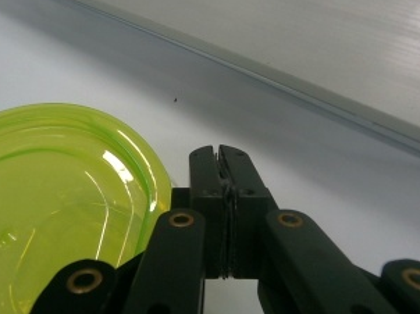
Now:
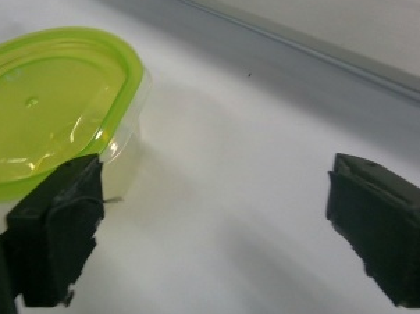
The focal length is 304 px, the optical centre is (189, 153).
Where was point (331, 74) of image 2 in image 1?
[261, 94]
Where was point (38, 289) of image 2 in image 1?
on the gripper
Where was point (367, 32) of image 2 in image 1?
[294, 47]
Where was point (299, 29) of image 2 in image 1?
[224, 47]
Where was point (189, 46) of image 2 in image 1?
[112, 70]
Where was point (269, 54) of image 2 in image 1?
[196, 75]
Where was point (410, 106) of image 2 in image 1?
[342, 126]
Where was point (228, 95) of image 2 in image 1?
[154, 126]
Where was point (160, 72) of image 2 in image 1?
[80, 104]
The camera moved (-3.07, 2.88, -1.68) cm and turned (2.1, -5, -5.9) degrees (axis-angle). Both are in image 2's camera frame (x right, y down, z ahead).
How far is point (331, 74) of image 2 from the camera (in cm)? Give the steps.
Match in image 1: (261, 94)
Lens distortion: small
Corrected for the turn = (261, 94) rotated by (-2.1, 5, 5.9) degrees = (294, 113)
Disparity in y = 113 - 74 = 39 px
Pixels from centre = 113 - 153 = -40 px
Depth = (focal length * move down - pixels from centre * move ahead) / disparity = (304 * 2.88 - (-40) * (-1.68)) / 39 = (875.52 - 67.2) / 39 = 808.32 / 39 = 20.7 cm
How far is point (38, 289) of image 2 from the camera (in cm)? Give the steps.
Match in image 1: it moves with the camera, so can't triangulate
Depth: about 6.6 cm
